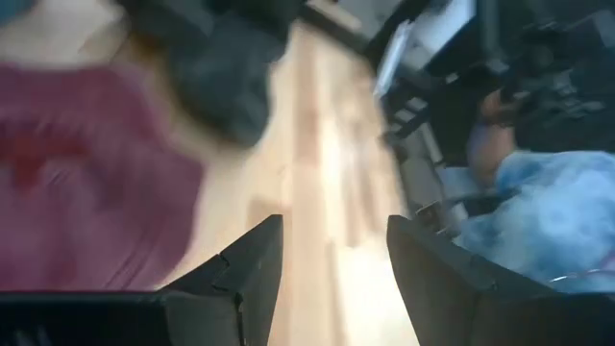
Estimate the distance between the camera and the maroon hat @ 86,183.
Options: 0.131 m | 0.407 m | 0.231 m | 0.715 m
0.231 m
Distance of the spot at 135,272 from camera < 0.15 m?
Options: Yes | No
No
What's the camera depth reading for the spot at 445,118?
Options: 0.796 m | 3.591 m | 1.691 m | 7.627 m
0.796 m
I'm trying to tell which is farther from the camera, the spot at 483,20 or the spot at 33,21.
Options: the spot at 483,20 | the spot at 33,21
the spot at 483,20
